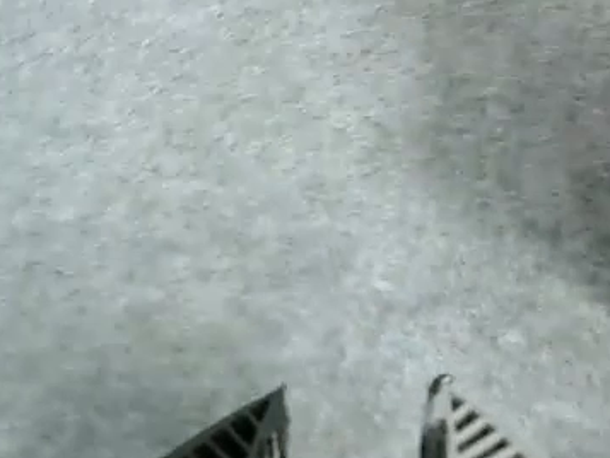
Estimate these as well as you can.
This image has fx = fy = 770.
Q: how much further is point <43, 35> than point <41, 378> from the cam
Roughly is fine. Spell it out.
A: five inches
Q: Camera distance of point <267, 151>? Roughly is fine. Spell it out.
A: fourteen inches
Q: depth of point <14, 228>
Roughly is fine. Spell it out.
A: fifteen inches
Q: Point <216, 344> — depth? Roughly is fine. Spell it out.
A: twelve inches
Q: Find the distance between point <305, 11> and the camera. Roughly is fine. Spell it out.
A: sixteen inches
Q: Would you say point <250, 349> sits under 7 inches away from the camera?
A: nope
